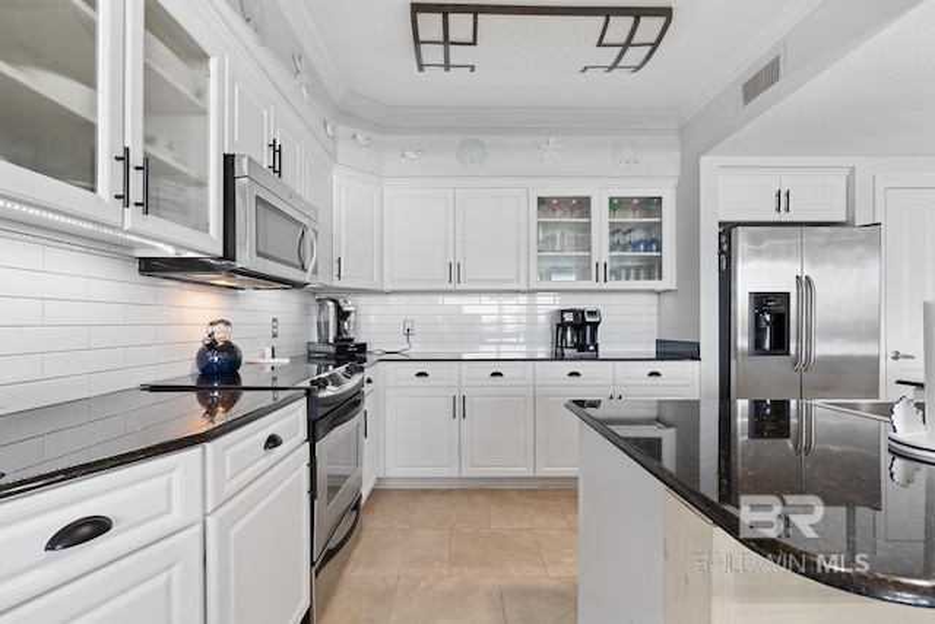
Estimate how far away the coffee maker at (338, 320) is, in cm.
322.3
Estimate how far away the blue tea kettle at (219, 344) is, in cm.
195.3
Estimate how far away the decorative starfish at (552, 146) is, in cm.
348.8
